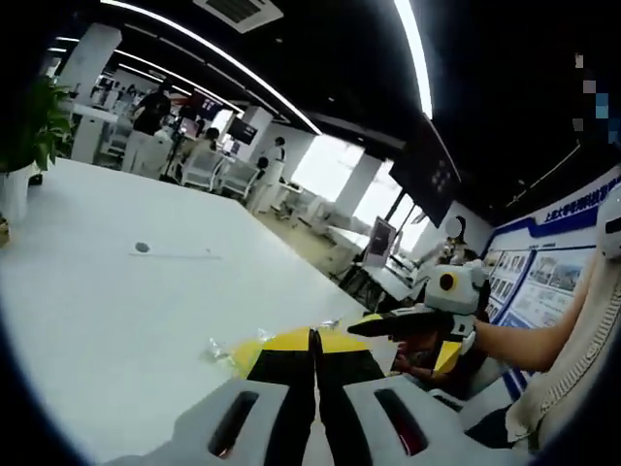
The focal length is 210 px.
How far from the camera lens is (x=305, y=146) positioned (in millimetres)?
5663

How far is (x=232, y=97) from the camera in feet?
17.470

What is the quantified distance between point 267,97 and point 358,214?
164.44 inches

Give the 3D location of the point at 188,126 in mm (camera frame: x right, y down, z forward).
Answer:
(-2018, -1719, 2515)

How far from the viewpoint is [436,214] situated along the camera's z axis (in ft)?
3.347

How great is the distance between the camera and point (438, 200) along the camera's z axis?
0.969 m

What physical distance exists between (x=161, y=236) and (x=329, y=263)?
334.0cm

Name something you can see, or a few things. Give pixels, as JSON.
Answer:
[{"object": "cream ribbed knit sleeve", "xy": [572, 335]}]

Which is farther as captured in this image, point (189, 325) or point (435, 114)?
point (435, 114)

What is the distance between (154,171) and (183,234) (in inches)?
105.83

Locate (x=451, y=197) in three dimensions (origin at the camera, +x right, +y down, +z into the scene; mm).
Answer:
(826, -219, 1026)

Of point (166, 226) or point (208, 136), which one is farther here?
point (208, 136)

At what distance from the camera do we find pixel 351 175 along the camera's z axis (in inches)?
205.26

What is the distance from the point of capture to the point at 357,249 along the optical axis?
2154mm

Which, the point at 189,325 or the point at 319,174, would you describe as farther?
the point at 319,174

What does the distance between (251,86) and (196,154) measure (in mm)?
3817

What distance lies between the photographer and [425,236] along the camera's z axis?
166.89 inches

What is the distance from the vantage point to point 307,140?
5.663m
